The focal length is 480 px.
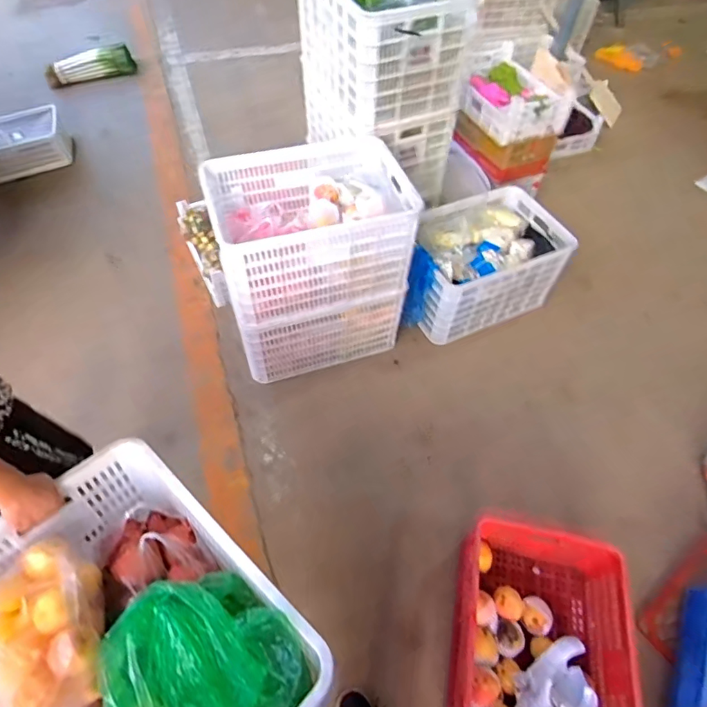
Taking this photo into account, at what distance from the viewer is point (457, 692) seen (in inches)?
45.10

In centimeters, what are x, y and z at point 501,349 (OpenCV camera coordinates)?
(56.6, -1.5, 183.0)

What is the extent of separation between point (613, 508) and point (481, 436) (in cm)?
46.8

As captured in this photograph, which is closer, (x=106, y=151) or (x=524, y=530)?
(x=524, y=530)

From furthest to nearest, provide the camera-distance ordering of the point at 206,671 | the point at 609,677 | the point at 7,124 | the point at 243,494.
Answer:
the point at 7,124 → the point at 243,494 → the point at 609,677 → the point at 206,671

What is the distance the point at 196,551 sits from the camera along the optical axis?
93.4 centimetres

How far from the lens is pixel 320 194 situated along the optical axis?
1.526m

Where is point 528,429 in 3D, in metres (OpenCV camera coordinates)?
(0.611, 0.264, 1.664)

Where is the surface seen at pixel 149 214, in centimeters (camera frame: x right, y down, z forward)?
(-97.3, -66.2, 227.8)

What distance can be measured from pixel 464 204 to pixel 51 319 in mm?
1729

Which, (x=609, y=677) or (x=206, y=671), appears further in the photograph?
(x=609, y=677)

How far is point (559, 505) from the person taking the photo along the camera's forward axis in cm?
161.1

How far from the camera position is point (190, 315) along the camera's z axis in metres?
1.948

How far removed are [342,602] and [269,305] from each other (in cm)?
90.5

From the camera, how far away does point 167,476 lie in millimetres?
899

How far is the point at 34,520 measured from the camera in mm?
834

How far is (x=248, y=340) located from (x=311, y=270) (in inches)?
14.16

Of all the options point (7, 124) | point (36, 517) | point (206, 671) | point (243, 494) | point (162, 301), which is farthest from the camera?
point (7, 124)

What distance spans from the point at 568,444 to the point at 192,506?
1232 mm

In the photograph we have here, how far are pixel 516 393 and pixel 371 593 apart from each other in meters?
0.810

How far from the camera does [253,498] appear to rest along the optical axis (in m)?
1.526

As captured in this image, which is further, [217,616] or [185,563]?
[185,563]

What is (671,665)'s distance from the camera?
128.0cm
